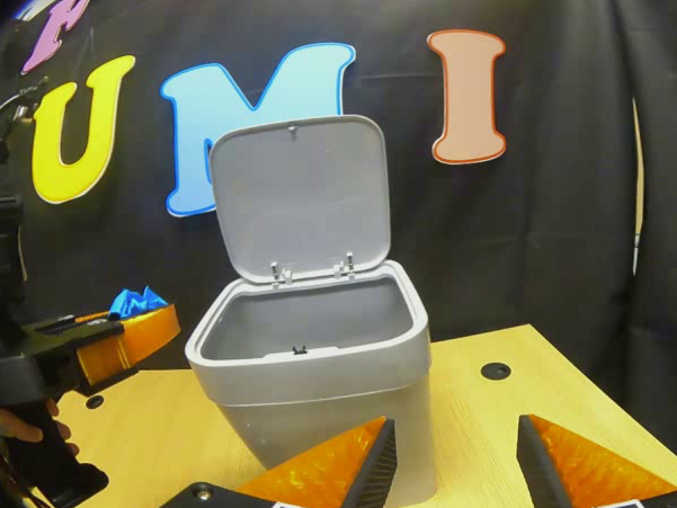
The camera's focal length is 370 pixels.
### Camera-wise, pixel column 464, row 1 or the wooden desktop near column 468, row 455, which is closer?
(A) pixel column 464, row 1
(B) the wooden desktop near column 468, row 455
B

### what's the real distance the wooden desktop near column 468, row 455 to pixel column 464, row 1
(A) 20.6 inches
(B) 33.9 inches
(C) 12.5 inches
B

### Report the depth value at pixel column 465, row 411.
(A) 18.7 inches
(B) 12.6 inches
A

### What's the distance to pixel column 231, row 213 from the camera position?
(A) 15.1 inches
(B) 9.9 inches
A

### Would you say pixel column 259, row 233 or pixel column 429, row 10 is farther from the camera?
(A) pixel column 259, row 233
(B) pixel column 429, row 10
B

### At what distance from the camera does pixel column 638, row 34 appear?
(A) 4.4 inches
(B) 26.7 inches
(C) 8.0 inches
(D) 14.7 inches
D

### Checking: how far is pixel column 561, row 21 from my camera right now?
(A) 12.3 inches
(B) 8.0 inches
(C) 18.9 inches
C

